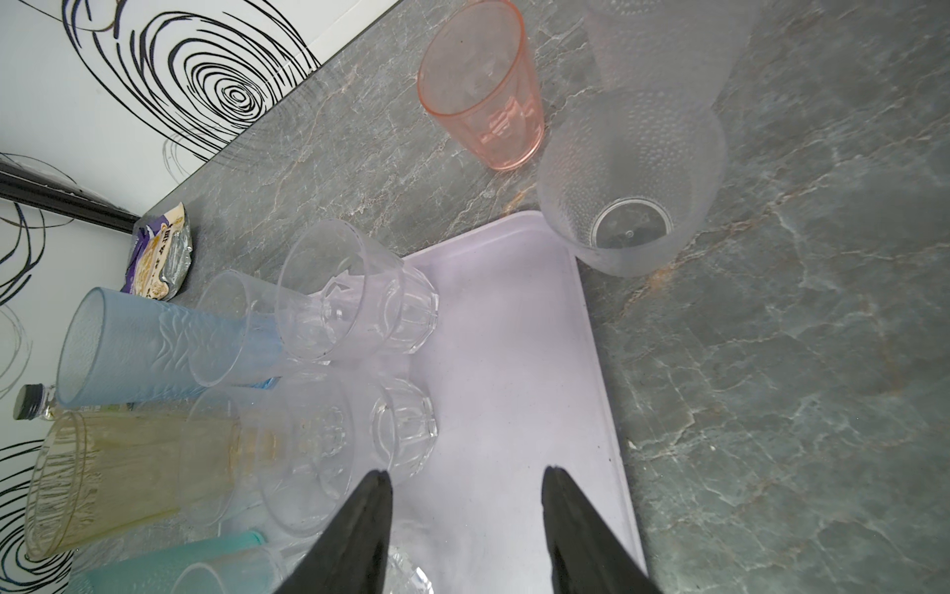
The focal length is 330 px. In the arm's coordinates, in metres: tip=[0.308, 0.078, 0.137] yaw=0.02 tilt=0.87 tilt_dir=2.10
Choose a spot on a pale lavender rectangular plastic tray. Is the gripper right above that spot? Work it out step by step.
Pale lavender rectangular plastic tray: at (506, 366)
Spot straight below the gripper: (570, 438)
Gap right in the picture ≈ -0.040 m
Gap up in the picture ≈ 0.042 m
Picture right, in the arm's axes = (cos(yaw), sin(yaw)) = (cos(0.02), sin(0.02)) = (1.000, 0.020)
Picture up, in the arm's axes = (-sin(yaw), cos(yaw)) = (-0.020, 1.000)
Move = gap right × picture right + gap up × picture up = -0.040 × (1.000, 0.020) + 0.042 × (-0.020, 1.000) = (-0.041, 0.041) m
New position = tip + move = (0.308, 0.078) + (-0.041, 0.041) = (0.267, 0.119) m
Distance to move = √((-0.041)² + 0.041²) = 0.058 m
Lined up (within 0.02 m)? 0.058 ≥ 0.02, so no
